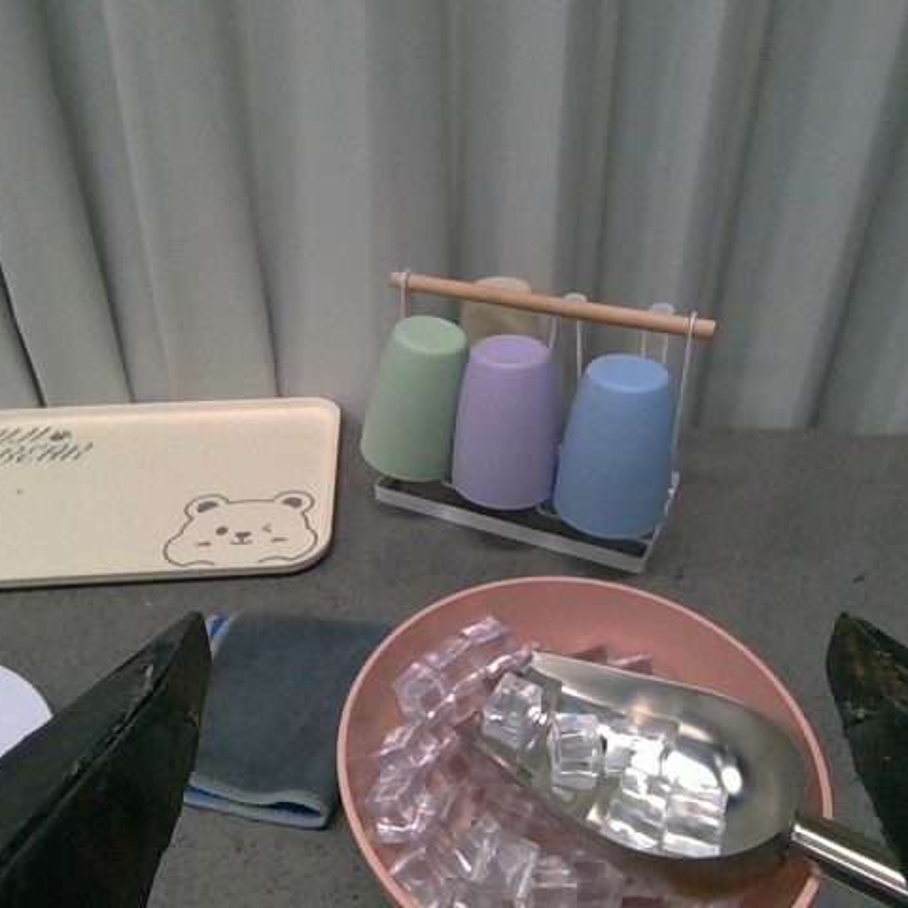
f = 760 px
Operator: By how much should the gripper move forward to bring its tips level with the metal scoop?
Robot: Roughly 128 mm ahead of the tips.
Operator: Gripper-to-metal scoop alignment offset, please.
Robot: Shift 118 mm to the right and 186 mm down.
